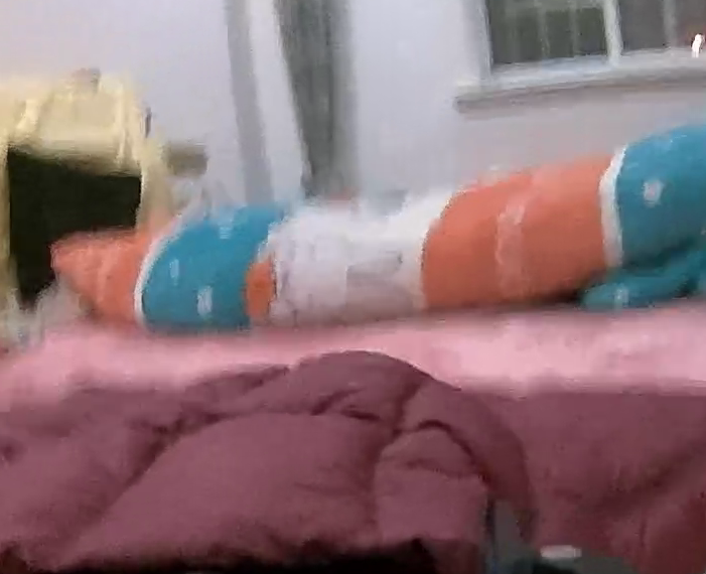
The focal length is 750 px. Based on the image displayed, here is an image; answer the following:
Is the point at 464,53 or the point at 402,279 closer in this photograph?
the point at 402,279

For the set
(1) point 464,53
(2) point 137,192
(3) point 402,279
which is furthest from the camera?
(1) point 464,53

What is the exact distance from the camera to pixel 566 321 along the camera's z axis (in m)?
0.81

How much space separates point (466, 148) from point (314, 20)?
2.066ft

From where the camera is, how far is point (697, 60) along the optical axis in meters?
1.93

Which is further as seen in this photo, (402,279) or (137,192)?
(137,192)

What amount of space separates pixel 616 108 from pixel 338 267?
1.47 m

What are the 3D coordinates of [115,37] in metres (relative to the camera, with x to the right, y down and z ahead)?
(-0.698, -0.713, 2.002)

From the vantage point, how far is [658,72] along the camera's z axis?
1.97 meters

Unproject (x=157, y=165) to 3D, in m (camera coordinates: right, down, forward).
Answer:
(-0.498, -0.307, 1.838)

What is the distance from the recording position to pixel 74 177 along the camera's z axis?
4.885ft

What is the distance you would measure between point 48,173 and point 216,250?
1.980 feet

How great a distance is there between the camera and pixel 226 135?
2.36 metres

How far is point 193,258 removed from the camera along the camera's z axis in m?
1.07

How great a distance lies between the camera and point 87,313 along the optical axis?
4.144ft

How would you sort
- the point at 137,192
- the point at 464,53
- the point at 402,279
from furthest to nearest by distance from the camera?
1. the point at 464,53
2. the point at 137,192
3. the point at 402,279

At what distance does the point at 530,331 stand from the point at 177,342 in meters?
0.51

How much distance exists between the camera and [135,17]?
6.795 feet

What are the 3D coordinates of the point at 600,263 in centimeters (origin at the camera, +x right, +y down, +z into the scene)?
(26.7, -2.8, 78.3)

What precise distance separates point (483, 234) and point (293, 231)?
11.06 inches

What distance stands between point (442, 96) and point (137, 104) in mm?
940

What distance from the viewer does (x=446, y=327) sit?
33.95 inches
